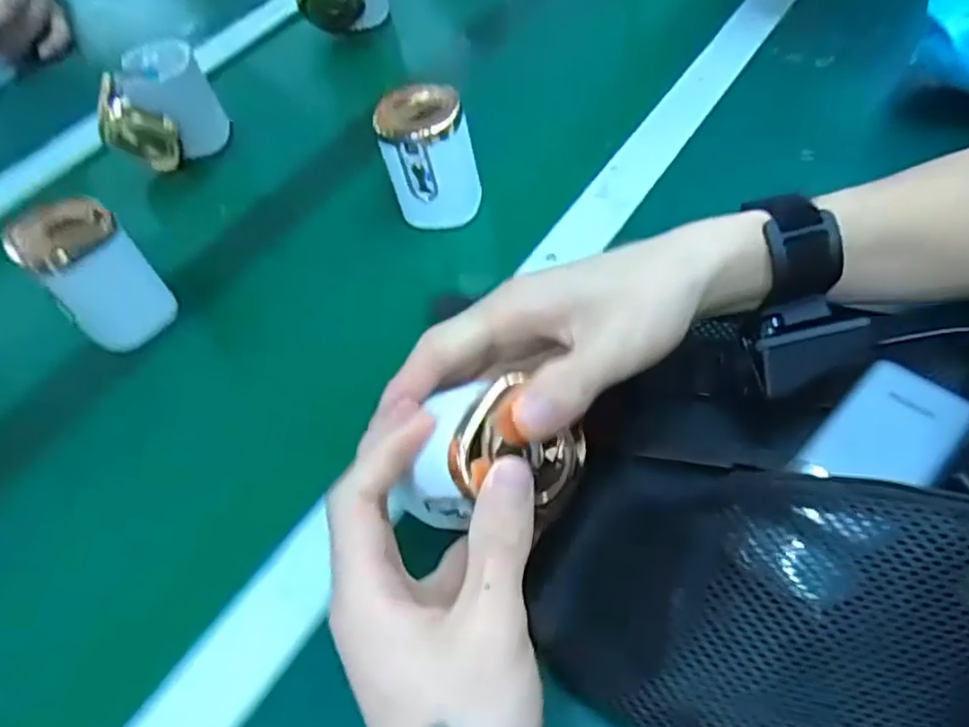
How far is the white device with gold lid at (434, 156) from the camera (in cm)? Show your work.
Edge pixels: (410, 84), (450, 230)
Physical size ≈ 10.2 cm
Apparent size = √((450 − 410)² + (230 − 84)²) = 151 px
Focal length ≈ 670 px
Depth = focal length × physical size / apparent size = 670 × 10.2 / 151 = 45.3 cm
